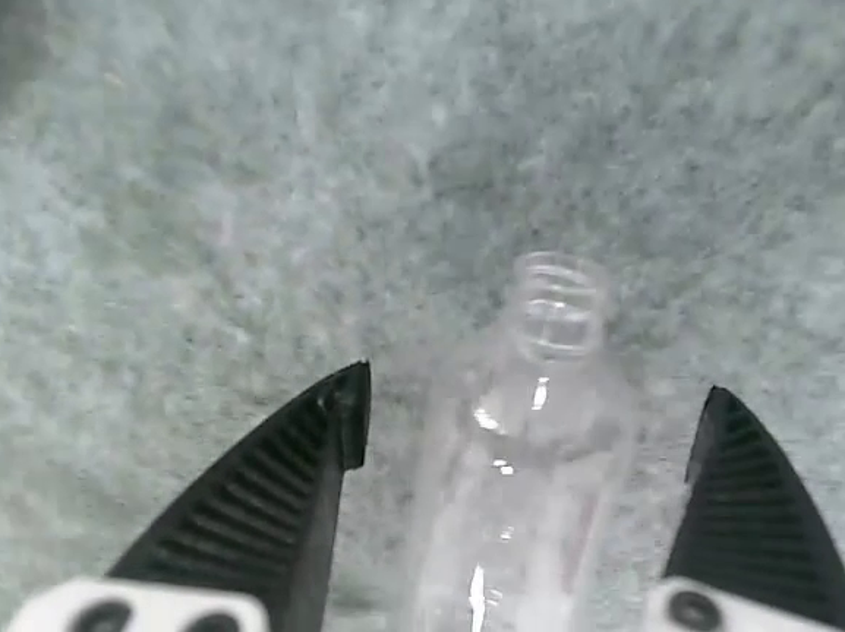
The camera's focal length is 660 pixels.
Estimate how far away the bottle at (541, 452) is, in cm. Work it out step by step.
Physical size: about 5.1 cm
Endpoints: (425, 434), (629, 466)
Size in pixels = sqrt((629 - 425)^2 + (466 - 434)^2) = 206 px
Distance = focal length * physical size / size in pixels = 660 * 5.1 / 206 = 16.3 cm
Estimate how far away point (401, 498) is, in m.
0.17
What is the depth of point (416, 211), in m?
0.14
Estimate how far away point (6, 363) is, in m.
0.15
